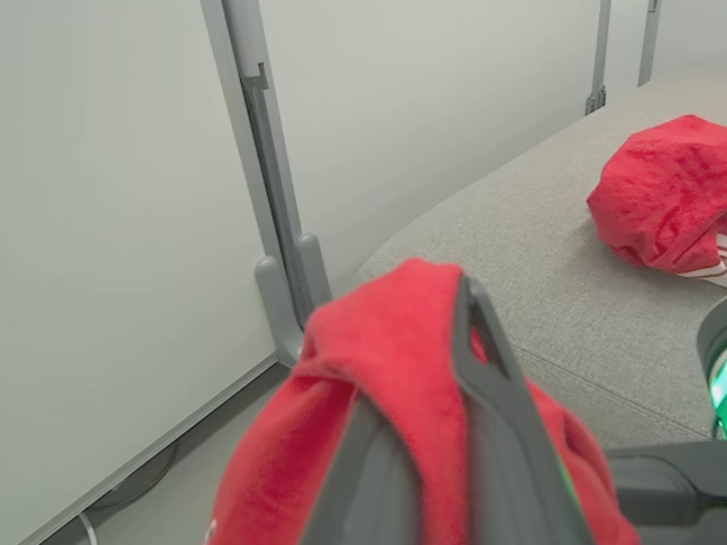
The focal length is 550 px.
Find out if the spot at (39,228) is farther than 0.96 m from the camera
Write 1 for yes and 0 for no.
0
How far apart are the spot at (674,236) and the spot at (239,34) in real space, point to point? Tell me briefly.
Roughly 0.560 m in a straight line.
Is it more than 0.7 m from the camera to the spot at (46,81)? Write 1 for yes and 0 for no.
0
What distance separates the spot at (544,349) from the spot at (30,535)? Tell me briefly.
They're about 0.642 m apart.
As seen in the photo, which lies farther from the camera: the spot at (239,34) or the spot at (674,236)? Tell me briefly.
Probably the spot at (239,34).
Which object, the spot at (30,535) or the spot at (544,349), has more distance to the camera? Tell me briefly.
The more distant is the spot at (30,535).
